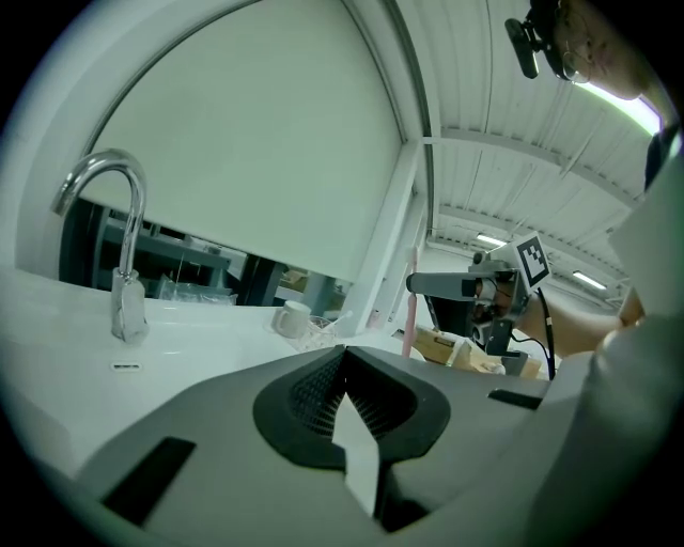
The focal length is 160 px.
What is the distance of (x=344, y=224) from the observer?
102.3cm

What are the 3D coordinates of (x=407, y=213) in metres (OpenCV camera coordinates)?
(1.033, -0.923, 2.402)

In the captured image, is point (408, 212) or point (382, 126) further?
point (408, 212)

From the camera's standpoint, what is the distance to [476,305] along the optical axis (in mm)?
189

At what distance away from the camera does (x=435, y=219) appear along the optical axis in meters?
3.133

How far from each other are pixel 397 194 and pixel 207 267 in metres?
1.688

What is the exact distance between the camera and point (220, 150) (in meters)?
0.344

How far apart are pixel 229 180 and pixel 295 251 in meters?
0.410

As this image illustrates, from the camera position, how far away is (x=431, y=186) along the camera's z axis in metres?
2.314

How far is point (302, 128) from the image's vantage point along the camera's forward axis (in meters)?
0.536

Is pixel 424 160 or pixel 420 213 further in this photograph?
pixel 420 213

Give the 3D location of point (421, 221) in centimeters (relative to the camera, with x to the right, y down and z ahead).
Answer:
(165.5, -103.7, 313.5)

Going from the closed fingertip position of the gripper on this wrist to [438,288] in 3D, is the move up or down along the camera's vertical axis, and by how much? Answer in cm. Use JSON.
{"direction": "up", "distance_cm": 3.1}

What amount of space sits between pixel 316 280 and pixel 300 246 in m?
0.894

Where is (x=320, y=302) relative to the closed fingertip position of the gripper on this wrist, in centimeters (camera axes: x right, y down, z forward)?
(-24.3, 27.7, 151.7)

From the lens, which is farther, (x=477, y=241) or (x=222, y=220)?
(x=477, y=241)

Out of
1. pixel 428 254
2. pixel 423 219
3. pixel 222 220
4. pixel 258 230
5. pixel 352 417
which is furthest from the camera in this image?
pixel 428 254

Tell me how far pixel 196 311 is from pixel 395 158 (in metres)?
1.894

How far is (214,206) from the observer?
1.297ft

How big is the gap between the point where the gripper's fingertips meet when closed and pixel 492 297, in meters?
0.184

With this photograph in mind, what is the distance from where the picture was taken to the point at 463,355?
80.84 inches

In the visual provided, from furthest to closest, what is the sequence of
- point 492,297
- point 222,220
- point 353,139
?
1. point 353,139
2. point 222,220
3. point 492,297

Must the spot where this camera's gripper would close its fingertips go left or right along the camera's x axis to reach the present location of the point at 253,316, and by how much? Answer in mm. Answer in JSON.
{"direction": "left", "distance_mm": 261}

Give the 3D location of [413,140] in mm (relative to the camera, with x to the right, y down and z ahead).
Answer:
(781, -1458, 1430)

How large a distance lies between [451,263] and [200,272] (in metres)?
4.989

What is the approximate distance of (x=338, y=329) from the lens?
55.95 inches

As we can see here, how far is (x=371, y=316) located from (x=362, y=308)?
92.8cm
